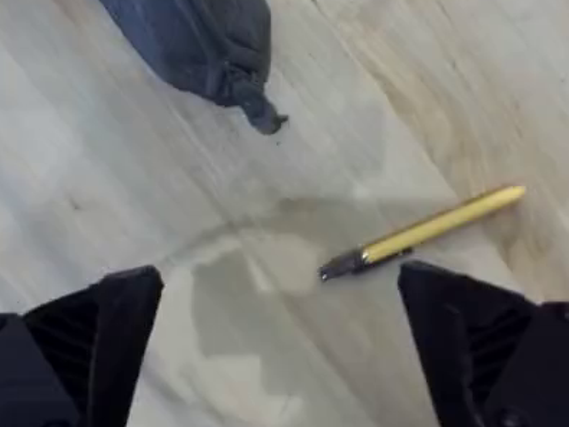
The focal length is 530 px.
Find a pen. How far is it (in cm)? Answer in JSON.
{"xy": [429, 227], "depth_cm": 34.9}
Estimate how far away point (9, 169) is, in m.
0.359
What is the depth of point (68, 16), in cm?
34.7
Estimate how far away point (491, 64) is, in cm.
34.4
